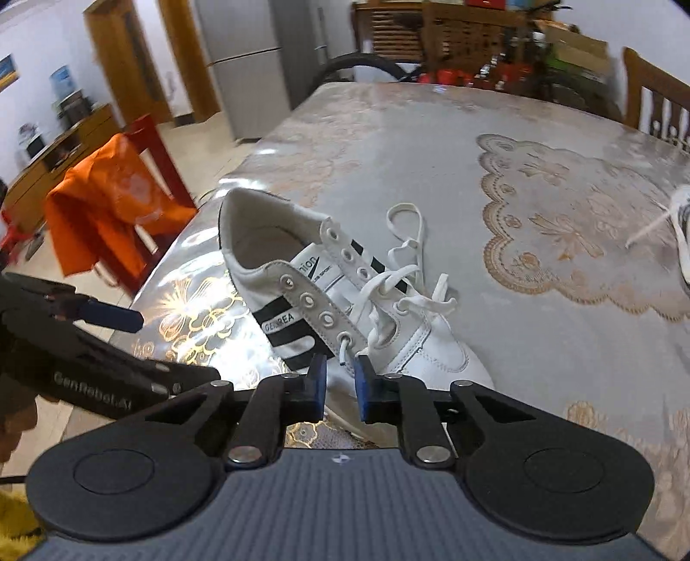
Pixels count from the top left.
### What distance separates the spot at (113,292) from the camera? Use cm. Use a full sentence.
Looking through the camera, the spot at (113,292) is about 138.0 cm away.

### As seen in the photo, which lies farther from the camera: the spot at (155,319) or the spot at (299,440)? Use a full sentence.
Of the spot at (155,319) and the spot at (299,440), the one with the larger depth is the spot at (155,319).

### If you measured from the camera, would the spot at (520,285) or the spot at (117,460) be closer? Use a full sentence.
Measured from the camera, the closer of the spot at (520,285) and the spot at (117,460) is the spot at (117,460).

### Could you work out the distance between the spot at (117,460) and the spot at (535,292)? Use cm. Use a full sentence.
distance from the spot at (117,460) to the spot at (535,292) is roughly 30.5 cm

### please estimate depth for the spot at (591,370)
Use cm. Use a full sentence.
The spot at (591,370) has a depth from the camera of 19.8 cm.

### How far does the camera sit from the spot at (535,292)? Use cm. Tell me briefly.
The spot at (535,292) is at a depth of 25.4 cm.

